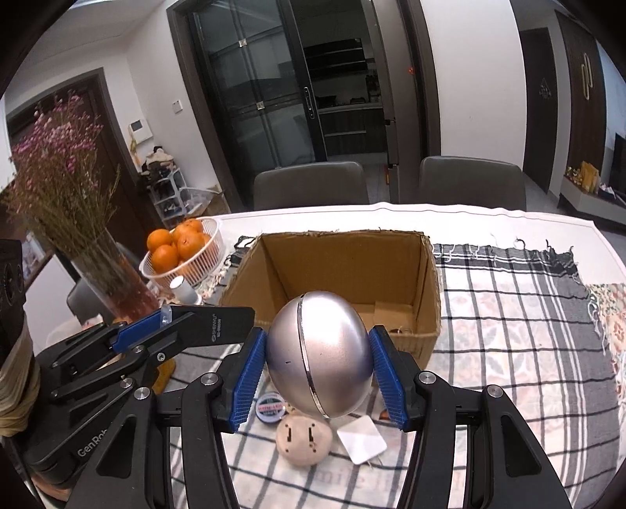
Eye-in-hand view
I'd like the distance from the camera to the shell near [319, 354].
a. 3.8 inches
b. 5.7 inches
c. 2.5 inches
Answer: a
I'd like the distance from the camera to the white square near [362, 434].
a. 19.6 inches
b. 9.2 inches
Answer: b
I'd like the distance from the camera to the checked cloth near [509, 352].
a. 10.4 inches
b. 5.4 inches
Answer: a
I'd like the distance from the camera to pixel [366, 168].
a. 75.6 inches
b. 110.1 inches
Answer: b
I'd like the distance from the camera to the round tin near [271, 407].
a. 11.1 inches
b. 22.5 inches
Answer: a
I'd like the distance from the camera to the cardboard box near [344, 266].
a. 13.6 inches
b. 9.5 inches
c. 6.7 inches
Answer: a
